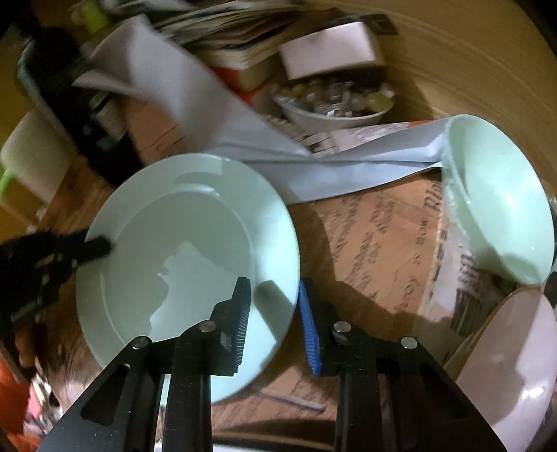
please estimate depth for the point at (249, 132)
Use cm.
roughly 15.7 centimetres
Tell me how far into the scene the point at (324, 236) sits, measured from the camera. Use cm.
roughly 13.6 centimetres
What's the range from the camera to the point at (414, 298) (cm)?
roughly 11.1 centimetres
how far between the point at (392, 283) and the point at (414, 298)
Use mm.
roughly 18 millimetres
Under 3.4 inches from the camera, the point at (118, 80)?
no
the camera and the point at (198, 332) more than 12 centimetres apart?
no
